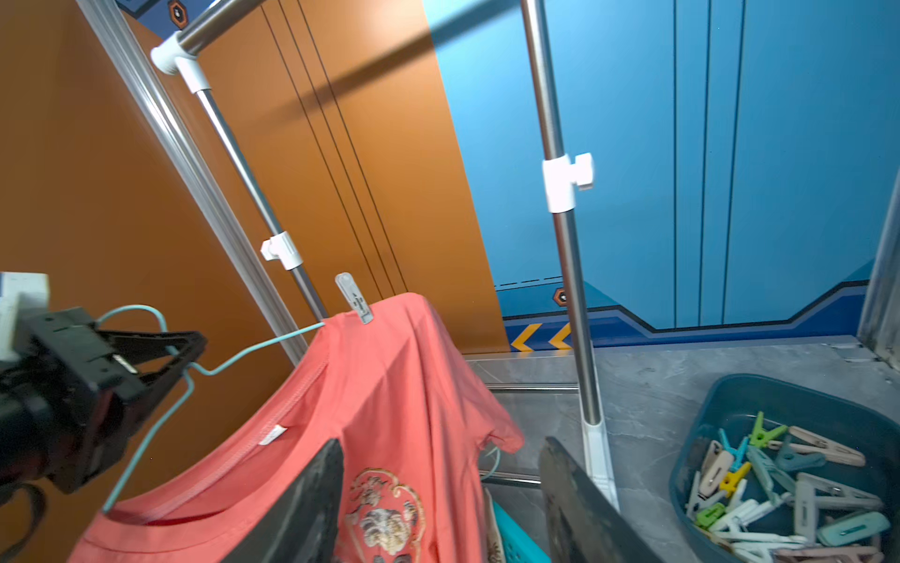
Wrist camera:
The grey clothespin at 355,297 sits 258 mm from the gripper's fingertips.
